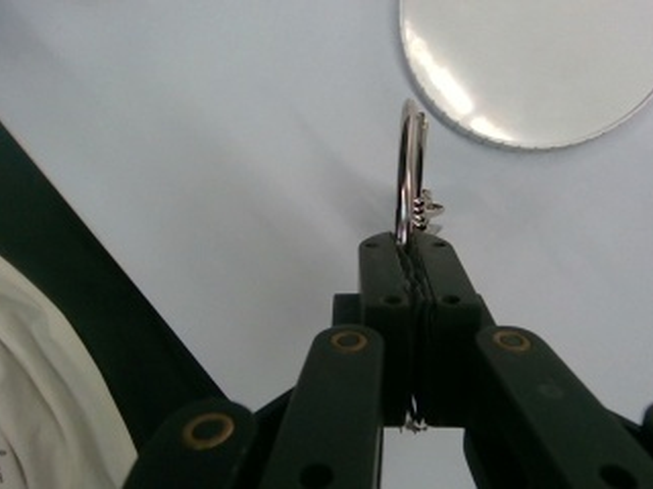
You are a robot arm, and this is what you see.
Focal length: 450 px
Input: Along the viewing direction, how far away is the surface at (635, 227)? Tell me briefly.
Output: The surface at (635, 227) lies at roughly 26.0 cm from the camera.
Input: Going by depth from the camera, is the surface at (517, 202) the nearer one relative to the surface at (11, 196)?
Output: yep
Input: How far away does the surface at (109, 62) sit from the point where this was shot? Tell me briefly.
Output: Along the camera's viewing axis, the surface at (109, 62) is 32.4 cm out.
Input: how far the surface at (47, 78) from the surface at (190, 174)
Tell me briefly.
Output: The straight-line distance between the surface at (47, 78) and the surface at (190, 174) is 12.7 cm.
Input: What depth would a depth sensor at the camera report for the surface at (460, 302)? Tell me briefly.
Output: Relative to the camera, the surface at (460, 302) sits at a depth of 8.2 cm.
Input: Give the 3D distance separating the surface at (109, 62) and the surface at (11, 196). Tell me briefly.
Output: The distance from the surface at (109, 62) to the surface at (11, 196) is 17.8 cm.
Input: For the log: distance between the surface at (460, 302) and the surface at (517, 202)? Tell me briefly.
Output: As the crow flies, the surface at (460, 302) to the surface at (517, 202) is 21.9 cm.
Input: the depth at the surface at (190, 174)? Tell me briefly.
Output: From the lens, the surface at (190, 174) is about 31.8 cm away.
